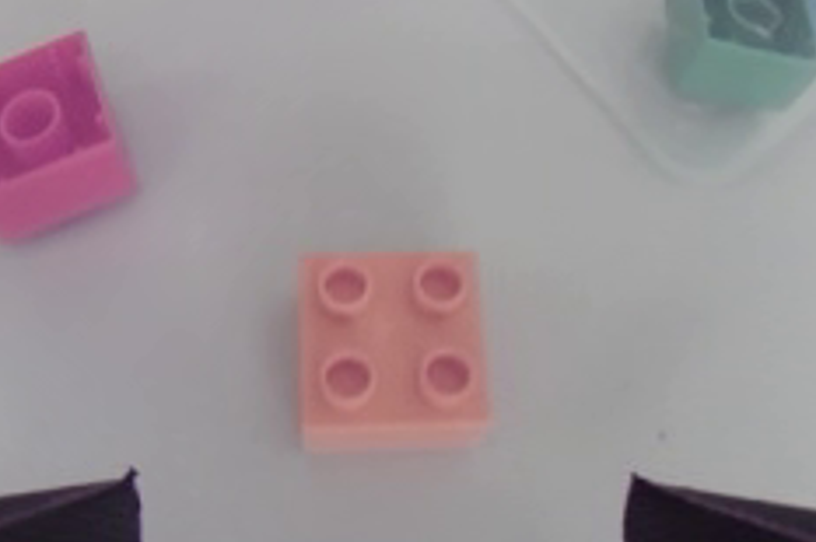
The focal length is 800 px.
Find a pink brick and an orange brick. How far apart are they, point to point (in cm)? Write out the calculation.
Pink brick: pixel (43, 138), depth: about 14.0 cm
Orange brick: pixel (393, 344), depth: about 13.1 cm
Difference in the image plane: about 7.7 cm
Depth difference = 14.0 - 13.1 = 0.9 cm
Total distance = sqrt(difference in the image plane^2 + depth difference^2) = sqrt(7.7^2 + 0.9^2) = 7.8 cm
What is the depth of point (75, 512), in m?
0.082
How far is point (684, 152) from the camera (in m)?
0.174
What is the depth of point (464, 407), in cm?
12.7
